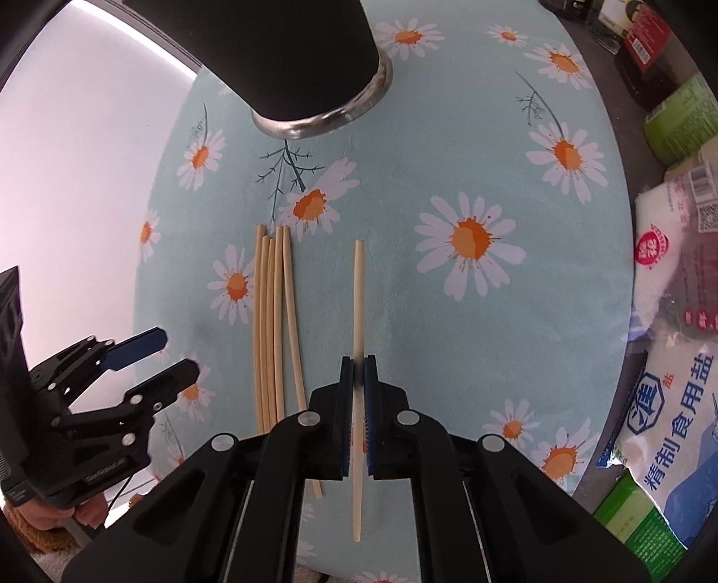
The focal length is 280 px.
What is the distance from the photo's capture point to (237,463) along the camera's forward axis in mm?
63

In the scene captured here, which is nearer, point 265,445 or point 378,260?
point 265,445

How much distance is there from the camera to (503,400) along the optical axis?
0.135 m

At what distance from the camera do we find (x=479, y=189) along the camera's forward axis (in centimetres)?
14.0

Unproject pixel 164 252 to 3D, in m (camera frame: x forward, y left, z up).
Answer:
(0.206, 0.175, 0.042)

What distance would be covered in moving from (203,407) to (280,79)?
0.805ft

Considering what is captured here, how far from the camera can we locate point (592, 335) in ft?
0.392

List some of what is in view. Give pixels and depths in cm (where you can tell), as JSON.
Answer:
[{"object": "salt bag", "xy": [673, 413]}, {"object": "holder", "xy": [287, 67], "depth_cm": 10.8}]

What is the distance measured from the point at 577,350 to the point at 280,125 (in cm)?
24.7

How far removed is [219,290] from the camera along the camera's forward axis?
0.186 metres

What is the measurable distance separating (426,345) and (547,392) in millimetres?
82

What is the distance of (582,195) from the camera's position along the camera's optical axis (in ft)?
0.394

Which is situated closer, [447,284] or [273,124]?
[447,284]

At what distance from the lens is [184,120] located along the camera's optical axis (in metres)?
0.210

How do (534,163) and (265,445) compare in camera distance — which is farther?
(534,163)

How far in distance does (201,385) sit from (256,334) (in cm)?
7.9

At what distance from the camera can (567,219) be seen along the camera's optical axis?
124 millimetres

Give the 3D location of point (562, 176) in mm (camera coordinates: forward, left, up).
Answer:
(124, -128, 75)
